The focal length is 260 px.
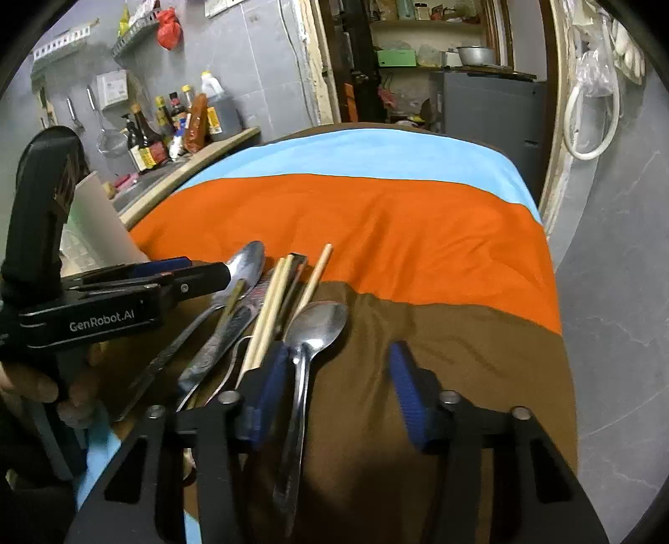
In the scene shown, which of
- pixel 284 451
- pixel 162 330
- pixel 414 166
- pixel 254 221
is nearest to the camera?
pixel 284 451

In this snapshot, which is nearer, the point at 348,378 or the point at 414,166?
the point at 348,378

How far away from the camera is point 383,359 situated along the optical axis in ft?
0.406

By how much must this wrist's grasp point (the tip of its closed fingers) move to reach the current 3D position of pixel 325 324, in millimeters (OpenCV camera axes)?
(-7, -15, 0)

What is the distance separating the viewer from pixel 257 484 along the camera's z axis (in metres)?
0.084

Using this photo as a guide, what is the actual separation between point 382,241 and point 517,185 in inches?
8.35

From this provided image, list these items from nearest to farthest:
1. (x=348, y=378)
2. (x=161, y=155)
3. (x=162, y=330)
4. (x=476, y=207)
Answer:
(x=348, y=378), (x=162, y=330), (x=476, y=207), (x=161, y=155)

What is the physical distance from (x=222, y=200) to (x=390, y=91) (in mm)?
1782

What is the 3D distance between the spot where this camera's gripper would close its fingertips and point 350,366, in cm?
1.0

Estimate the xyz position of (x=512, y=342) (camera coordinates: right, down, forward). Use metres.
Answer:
(0.101, 0.034, 0.119)

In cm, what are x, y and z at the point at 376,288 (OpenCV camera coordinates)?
(2.5, 0.4, 16.1)

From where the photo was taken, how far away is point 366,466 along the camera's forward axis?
88 millimetres

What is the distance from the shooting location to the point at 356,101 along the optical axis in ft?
3.837

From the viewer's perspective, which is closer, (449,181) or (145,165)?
(449,181)

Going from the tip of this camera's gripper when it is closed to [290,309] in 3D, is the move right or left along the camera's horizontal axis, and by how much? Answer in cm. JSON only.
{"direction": "left", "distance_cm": 2.9}

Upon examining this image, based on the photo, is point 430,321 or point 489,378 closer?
point 489,378

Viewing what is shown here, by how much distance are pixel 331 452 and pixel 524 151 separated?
1210 mm

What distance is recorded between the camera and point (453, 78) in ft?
2.133

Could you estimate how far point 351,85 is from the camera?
108.2cm

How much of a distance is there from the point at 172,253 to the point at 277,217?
12.3cm

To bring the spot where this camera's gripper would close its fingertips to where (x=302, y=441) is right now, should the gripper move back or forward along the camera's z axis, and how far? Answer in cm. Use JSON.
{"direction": "back", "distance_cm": 3.2}

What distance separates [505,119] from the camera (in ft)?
2.280

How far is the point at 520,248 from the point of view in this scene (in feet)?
0.548

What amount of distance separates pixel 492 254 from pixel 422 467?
5.96 inches

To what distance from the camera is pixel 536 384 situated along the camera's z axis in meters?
0.099

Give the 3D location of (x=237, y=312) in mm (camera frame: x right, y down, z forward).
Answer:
(-64, 19, 155)

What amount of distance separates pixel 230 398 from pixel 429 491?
0.088 meters
